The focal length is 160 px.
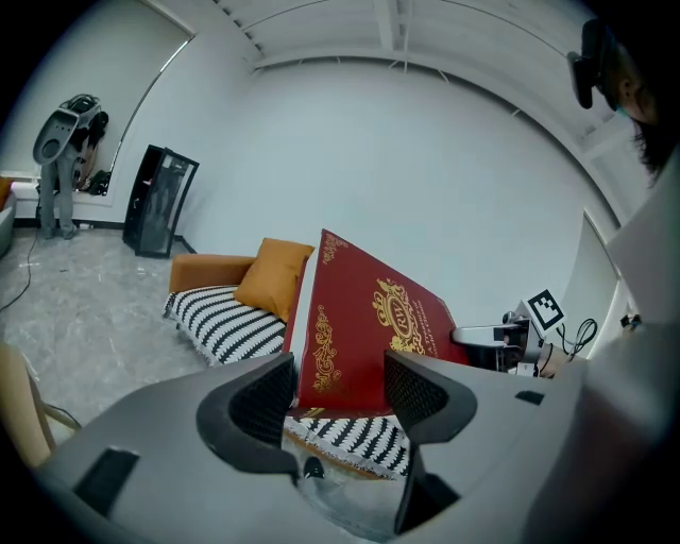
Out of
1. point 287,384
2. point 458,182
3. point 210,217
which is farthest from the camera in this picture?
point 210,217

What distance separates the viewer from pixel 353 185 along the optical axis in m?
1.01

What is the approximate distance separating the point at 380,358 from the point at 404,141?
1.33 metres

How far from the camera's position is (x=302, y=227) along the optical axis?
3.706ft

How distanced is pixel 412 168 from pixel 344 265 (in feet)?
3.74

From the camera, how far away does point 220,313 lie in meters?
0.66

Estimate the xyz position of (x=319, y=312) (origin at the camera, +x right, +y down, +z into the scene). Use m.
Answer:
(-0.013, 0.026, 0.100)

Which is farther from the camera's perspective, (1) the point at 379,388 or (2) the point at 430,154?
(2) the point at 430,154

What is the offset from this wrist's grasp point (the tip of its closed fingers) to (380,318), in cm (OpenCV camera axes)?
(2.3, -1.9, 0.9)

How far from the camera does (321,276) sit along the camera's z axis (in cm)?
11.3

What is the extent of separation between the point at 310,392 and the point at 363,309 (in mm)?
66

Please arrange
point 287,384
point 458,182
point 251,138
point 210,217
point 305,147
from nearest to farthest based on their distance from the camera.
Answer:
point 287,384 < point 458,182 < point 305,147 < point 251,138 < point 210,217

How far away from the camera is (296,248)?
1.02 metres

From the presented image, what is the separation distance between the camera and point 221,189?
1.35 meters

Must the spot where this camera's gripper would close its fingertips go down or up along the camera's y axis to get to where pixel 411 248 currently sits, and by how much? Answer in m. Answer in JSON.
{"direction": "up", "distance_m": 0.210}

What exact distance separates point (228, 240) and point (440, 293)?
180.3 centimetres

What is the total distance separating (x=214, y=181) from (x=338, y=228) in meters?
1.61

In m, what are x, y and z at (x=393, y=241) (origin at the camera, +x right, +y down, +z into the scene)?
(0.336, -0.198, 0.973)

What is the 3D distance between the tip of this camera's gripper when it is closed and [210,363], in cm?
74.4

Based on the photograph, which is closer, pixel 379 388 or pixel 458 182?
pixel 379 388

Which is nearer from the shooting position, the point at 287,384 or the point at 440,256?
the point at 287,384

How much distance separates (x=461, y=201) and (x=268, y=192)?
56.64 inches

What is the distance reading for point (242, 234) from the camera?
1.29 metres

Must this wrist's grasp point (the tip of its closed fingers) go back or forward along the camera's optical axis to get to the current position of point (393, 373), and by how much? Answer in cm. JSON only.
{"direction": "back", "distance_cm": 2.8}

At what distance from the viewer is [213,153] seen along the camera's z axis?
138.7 centimetres

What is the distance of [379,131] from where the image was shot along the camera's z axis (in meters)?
0.93

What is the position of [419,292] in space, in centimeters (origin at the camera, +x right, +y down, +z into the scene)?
(8.6, 2.2, 16.5)
